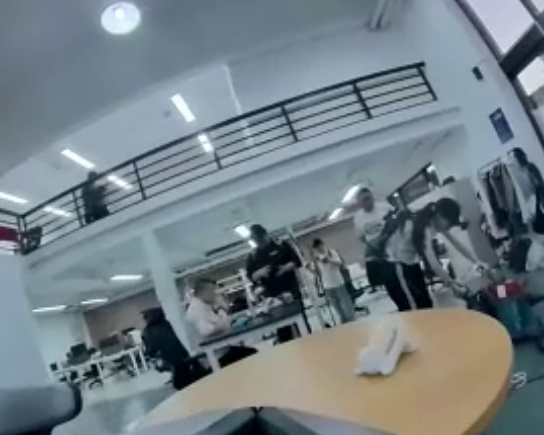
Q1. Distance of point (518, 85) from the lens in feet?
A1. roughly 9.9 ft

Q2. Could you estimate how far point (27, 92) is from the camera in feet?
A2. roughly 12.2 ft

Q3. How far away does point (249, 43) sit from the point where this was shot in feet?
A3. roughly 15.0 ft

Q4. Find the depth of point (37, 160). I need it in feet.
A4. roughly 14.9 ft

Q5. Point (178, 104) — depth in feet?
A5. roughly 16.0 ft

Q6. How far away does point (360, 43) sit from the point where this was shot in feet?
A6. roughly 15.2 ft

